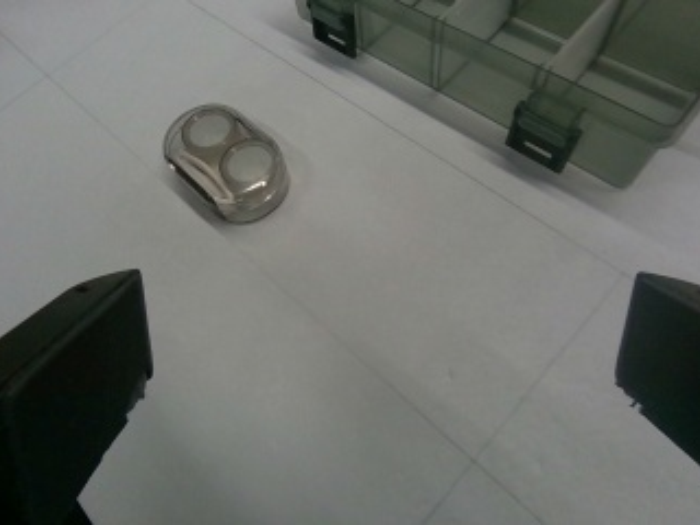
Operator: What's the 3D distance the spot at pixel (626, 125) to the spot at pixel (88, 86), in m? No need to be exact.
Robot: 0.27 m
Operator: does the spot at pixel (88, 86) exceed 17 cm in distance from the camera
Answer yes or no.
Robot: Yes
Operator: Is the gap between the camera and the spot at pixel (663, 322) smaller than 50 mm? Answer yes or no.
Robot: No
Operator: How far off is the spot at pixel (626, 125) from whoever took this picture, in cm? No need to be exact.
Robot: 17 cm
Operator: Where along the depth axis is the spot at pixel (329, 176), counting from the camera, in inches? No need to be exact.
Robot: 9 in
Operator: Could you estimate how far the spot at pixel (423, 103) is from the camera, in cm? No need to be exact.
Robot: 23 cm
